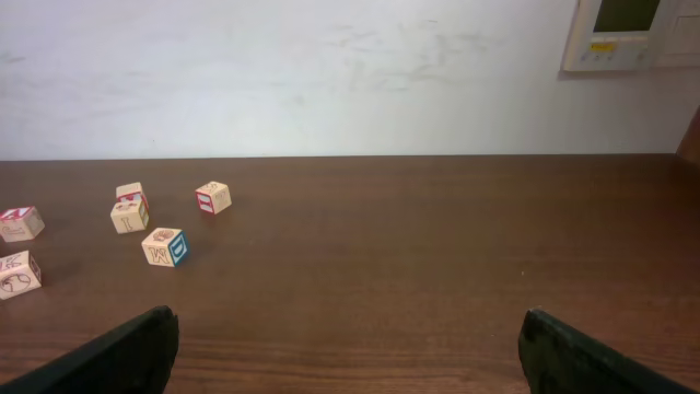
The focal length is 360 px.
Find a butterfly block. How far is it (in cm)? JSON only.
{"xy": [166, 245], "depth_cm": 36.5}
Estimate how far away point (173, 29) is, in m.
0.542
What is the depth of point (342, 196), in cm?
50.7
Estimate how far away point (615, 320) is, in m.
0.306
